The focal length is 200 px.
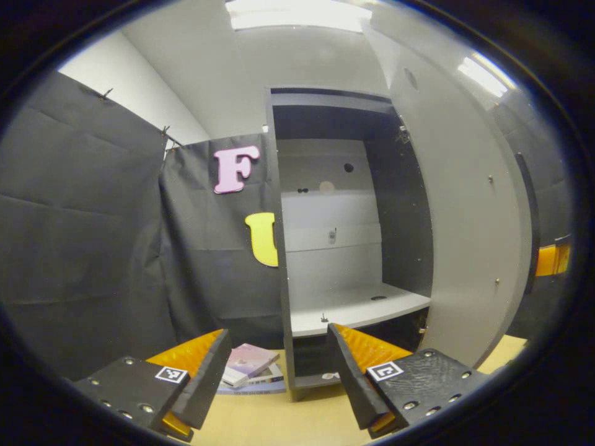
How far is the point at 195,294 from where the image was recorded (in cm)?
76.7

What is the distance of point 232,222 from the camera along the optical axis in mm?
866

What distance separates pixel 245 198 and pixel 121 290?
32.19 inches

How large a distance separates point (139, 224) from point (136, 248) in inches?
6.34

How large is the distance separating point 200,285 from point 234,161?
28.01 inches

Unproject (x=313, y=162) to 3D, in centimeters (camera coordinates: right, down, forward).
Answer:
(5.7, -22.9, 63.8)

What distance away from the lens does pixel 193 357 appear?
7.7 centimetres

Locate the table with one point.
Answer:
(271, 421)

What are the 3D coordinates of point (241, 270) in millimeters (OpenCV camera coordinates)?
(-240, 235, 814)

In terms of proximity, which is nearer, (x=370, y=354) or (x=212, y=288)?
(x=370, y=354)

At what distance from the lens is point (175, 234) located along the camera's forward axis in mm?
817

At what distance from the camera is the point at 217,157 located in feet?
3.01

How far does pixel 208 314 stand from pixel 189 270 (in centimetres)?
25.7

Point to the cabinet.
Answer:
(335, 248)

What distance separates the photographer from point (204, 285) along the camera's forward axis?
78.0cm

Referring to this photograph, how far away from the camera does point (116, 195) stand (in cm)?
71.3

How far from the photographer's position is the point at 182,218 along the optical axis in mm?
840

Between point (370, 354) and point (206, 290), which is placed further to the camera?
point (206, 290)
